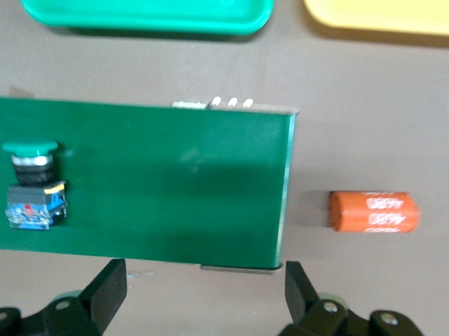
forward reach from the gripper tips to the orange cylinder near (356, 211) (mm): 121
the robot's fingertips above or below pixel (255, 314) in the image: above
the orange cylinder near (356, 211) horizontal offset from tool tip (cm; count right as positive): +14.9
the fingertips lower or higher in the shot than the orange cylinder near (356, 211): lower
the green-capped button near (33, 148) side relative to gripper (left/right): left
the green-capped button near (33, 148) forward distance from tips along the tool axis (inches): 3.0
